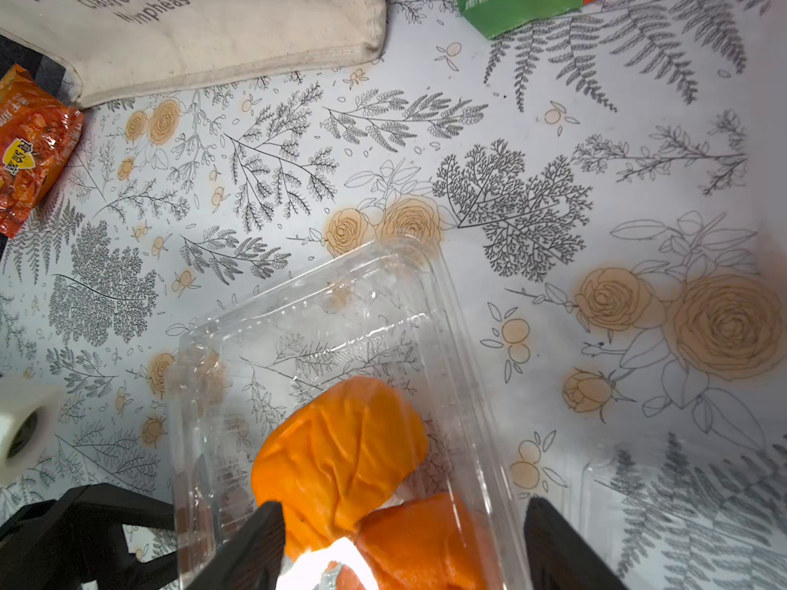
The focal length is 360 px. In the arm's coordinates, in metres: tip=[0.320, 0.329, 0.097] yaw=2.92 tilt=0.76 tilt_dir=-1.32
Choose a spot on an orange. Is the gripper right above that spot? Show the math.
Orange: pixel (337, 458)
Spot straight below the gripper: (470, 464)
Offset right in the image ≈ -0.044 m
Offset up in the image ≈ 0.007 m
Image right, in the arm's axes = (cos(yaw), sin(yaw)) = (cos(2.92), sin(2.92)) = (-0.976, 0.220)
Image up, in the arm's axes = (-sin(yaw), cos(yaw)) = (-0.220, -0.976)
Move = offset right · image right + offset up · image up = -0.044 · (-0.976, 0.220) + 0.007 · (-0.220, -0.976) = (0.041, -0.017) m
New position = tip + move = (0.320, 0.329) + (0.041, -0.017) = (0.361, 0.312) m
Distance to move = √(0.041² + (-0.017)²) = 0.044 m
Lined up (within 0.02 m)? 0.044 ≥ 0.02, so no
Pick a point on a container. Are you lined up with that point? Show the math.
Container: pixel (365, 318)
Spot straight below the gripper: (470, 464)
Offset right in the image ≈ -0.059 m
Offset up in the image ≈ 0.071 m
Image right, in the arm's axes = (cos(yaw), sin(yaw)) = (cos(2.92), sin(2.92)) = (-0.976, 0.220)
Image up, in the arm's axes = (-sin(yaw), cos(yaw)) = (-0.220, -0.976)
Move = offset right · image right + offset up · image up = -0.059 · (-0.976, 0.220) + 0.071 · (-0.220, -0.976) = (0.042, -0.082) m
New position = tip + move = (0.320, 0.329) + (0.042, -0.082) = (0.362, 0.247) m
Distance to move = √(0.042² + (-0.082)²) = 0.092 m
Lined up (within 0.02 m)? 0.092 ≥ 0.02, so no
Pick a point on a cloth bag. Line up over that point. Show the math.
Cloth bag: pixel (132, 47)
Spot straight below the gripper: (470, 464)
Offset right in the image ≈ -0.269 m
Offset up in the image ≈ 0.296 m
Image right, in the arm's axes = (cos(yaw), sin(yaw)) = (cos(2.92), sin(2.92)) = (-0.976, 0.220)
Image up, in the arm's axes = (-sin(yaw), cos(yaw)) = (-0.220, -0.976)
Move = offset right · image right + offset up · image up = -0.269 · (-0.976, 0.220) + 0.296 · (-0.220, -0.976) = (0.197, -0.348) m
New position = tip + move = (0.320, 0.329) + (0.197, -0.348) = (0.517, -0.019) m
Distance to move = √(0.197² + (-0.348)²) = 0.400 m
Lined up already (within 0.02 m)? 0.400 ≥ 0.02, so no
